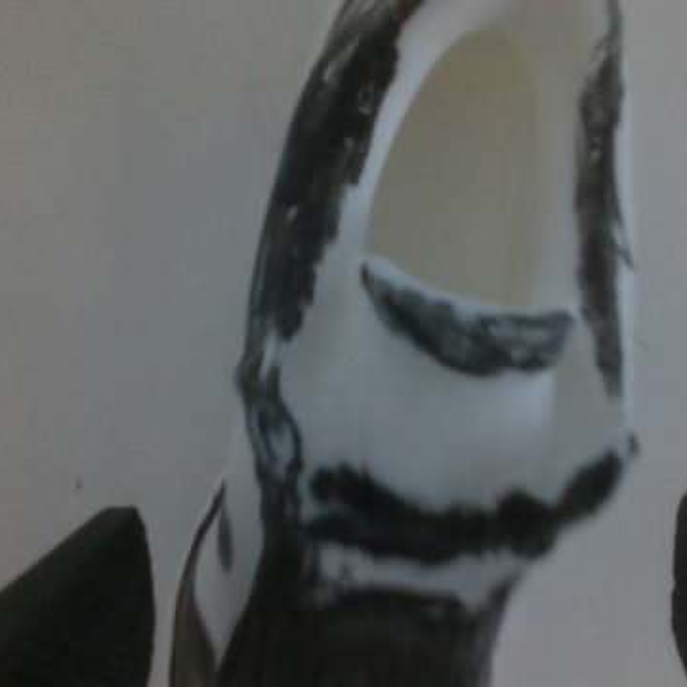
Straight-line distance, gripper fingertips to the shoe at (x=428, y=382)?
Options: 2.6 centimeters | 1.4 centimeters
2.6 centimeters
